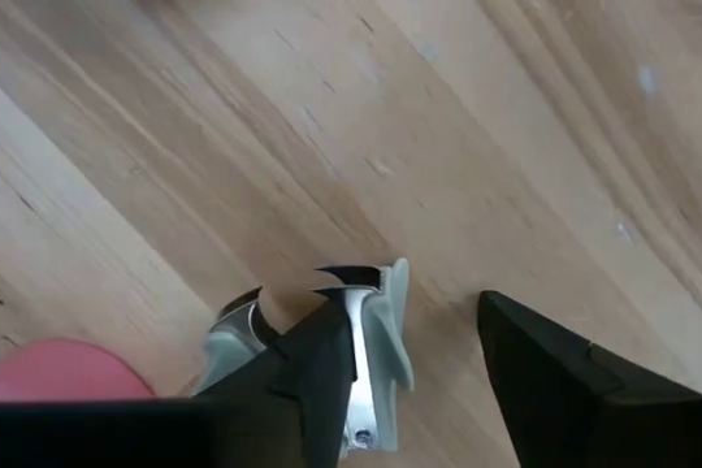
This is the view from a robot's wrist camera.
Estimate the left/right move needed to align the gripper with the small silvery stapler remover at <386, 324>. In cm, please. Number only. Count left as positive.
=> 1.0
